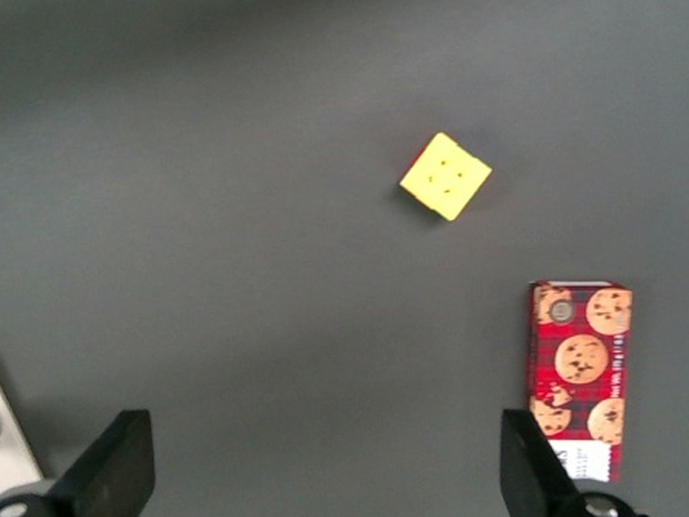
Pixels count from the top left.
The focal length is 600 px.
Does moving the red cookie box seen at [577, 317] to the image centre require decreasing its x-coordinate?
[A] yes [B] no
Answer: A
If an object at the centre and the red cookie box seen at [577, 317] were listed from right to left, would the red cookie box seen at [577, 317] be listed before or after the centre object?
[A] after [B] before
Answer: B
